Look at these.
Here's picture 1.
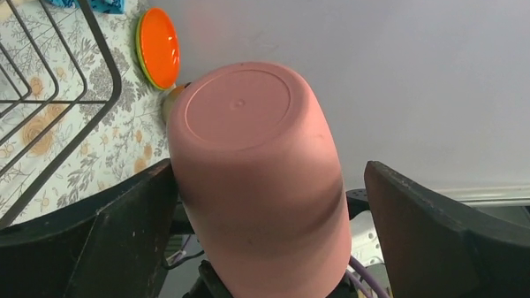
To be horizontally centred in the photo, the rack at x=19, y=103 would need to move right.
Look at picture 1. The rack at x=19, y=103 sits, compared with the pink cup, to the left in the photo.
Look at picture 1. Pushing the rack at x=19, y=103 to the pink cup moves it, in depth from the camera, closer
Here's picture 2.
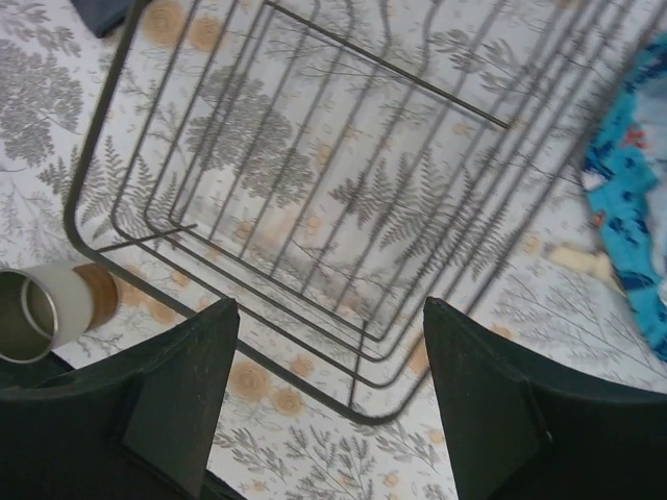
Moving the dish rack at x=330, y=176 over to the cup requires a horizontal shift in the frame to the left.
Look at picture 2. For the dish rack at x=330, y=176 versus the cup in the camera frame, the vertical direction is up.
